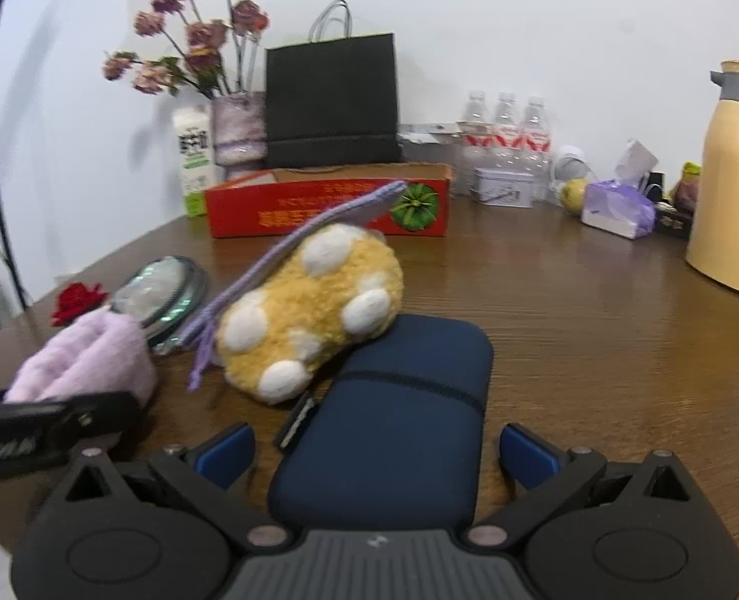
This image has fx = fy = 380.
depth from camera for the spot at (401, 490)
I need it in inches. 3.8 in
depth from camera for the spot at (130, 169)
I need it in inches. 33.1 in
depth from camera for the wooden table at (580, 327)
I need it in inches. 9.7 in
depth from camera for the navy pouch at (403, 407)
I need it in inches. 5.1 in
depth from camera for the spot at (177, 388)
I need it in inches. 7.9 in
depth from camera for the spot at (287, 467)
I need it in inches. 4.3 in
